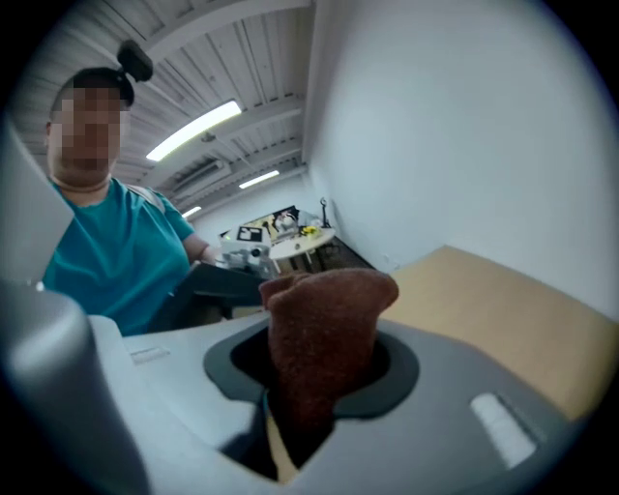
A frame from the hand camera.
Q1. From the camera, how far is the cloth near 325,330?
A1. Maybe 5.9 cm.

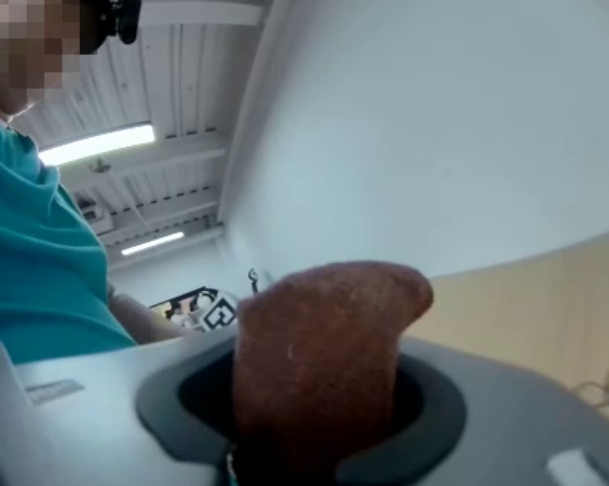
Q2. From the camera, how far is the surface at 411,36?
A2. Maybe 60.1 cm.

